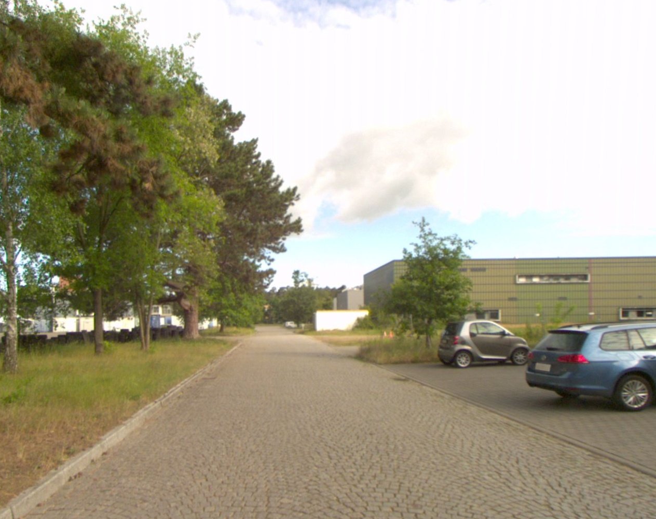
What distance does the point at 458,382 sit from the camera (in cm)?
1323

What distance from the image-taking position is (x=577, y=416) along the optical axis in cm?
870

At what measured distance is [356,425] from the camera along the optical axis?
7.40m

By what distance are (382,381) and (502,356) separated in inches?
181

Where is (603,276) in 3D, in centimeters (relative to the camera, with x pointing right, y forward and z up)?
(3974, 7639, -303)

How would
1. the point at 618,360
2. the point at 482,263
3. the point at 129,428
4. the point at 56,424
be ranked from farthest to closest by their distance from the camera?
the point at 482,263 > the point at 618,360 > the point at 129,428 > the point at 56,424

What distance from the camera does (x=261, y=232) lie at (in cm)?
2600

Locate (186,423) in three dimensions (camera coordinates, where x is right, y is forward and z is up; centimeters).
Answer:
(-246, 755, -279)

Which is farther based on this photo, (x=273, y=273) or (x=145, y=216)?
(x=273, y=273)

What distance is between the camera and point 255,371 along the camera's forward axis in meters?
15.5

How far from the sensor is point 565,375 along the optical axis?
8.45m

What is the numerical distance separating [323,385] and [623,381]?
6334 mm

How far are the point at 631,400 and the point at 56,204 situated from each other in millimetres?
9524

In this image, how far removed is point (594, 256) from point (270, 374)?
74051mm

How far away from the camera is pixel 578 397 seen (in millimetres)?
8271

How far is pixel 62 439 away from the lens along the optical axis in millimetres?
5430

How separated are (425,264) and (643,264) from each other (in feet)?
232

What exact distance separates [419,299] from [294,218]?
1066 centimetres

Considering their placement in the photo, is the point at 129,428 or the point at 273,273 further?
the point at 273,273

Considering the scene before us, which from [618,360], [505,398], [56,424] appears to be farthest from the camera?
[505,398]

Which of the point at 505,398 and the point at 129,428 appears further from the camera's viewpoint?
the point at 505,398

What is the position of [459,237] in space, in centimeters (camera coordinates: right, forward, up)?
(486, 1941, 74)

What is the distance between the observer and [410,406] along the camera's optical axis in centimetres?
935
